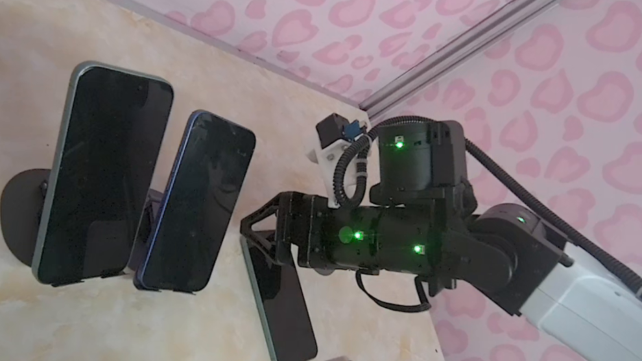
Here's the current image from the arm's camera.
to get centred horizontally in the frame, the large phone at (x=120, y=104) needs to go right.
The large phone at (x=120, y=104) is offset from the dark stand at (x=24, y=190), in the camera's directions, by 10 cm to the right, 5 cm up and 6 cm back.
